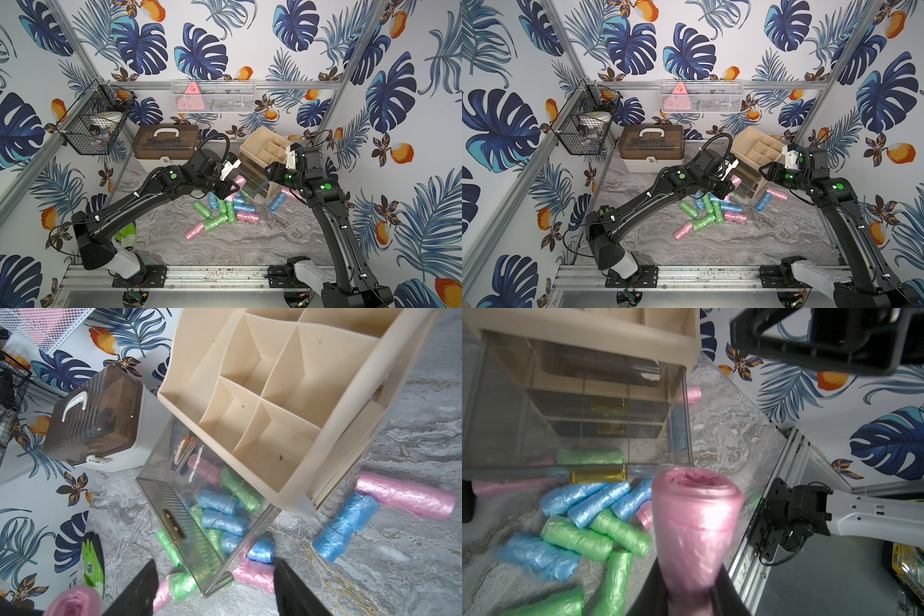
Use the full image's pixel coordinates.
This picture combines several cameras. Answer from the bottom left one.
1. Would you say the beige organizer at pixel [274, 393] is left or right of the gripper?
right
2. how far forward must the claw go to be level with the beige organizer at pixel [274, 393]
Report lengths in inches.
3.9
